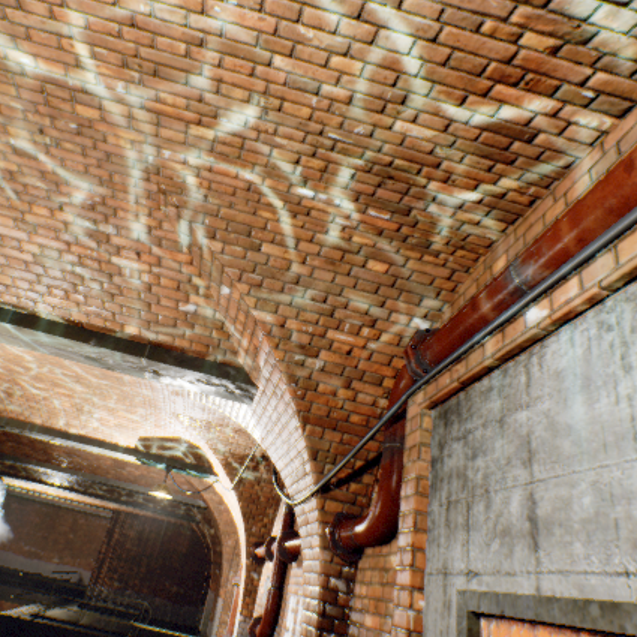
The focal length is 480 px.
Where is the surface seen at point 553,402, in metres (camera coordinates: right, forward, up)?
(0.91, 1.97, -0.33)

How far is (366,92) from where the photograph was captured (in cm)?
222

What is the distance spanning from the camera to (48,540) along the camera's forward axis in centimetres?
2772

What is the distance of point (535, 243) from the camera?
2187 millimetres

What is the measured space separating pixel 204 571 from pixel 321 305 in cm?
2122

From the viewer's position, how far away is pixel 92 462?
468 inches

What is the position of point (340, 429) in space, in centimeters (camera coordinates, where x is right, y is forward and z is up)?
(16, 388, -89)

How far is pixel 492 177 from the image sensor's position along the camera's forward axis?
2.57m

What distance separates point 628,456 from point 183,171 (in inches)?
98.7

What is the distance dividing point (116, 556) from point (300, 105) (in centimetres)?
2280

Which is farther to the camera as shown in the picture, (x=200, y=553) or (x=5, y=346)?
(x=200, y=553)

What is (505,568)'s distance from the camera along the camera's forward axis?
197 centimetres

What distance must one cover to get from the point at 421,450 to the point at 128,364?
286cm

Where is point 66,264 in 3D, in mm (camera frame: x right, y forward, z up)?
(-1995, 3604, 424)

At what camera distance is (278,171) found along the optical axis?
107 inches

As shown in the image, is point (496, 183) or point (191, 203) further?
point (191, 203)

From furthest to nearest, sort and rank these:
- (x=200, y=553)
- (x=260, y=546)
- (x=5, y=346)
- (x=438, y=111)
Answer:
(x=200, y=553) > (x=260, y=546) > (x=5, y=346) > (x=438, y=111)

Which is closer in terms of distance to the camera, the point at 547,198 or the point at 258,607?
the point at 547,198

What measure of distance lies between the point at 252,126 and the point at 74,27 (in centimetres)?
92

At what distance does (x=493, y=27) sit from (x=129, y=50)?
5.15ft

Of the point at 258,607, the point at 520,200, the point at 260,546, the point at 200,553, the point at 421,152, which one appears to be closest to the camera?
the point at 421,152

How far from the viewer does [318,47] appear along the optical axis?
6.73 ft

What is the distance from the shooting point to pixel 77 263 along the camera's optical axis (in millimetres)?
3581
